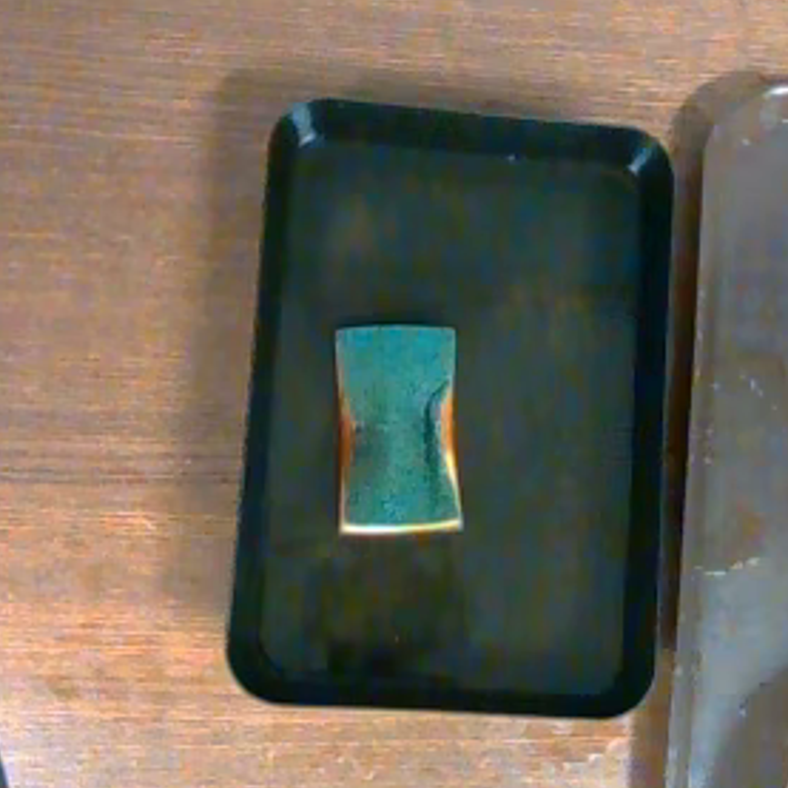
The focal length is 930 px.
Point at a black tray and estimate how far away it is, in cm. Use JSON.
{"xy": [479, 223], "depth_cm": 46.2}
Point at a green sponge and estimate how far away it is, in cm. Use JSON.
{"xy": [396, 359], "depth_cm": 42.4}
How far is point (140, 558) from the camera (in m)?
0.431
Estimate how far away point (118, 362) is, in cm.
44.0
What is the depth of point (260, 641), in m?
0.431
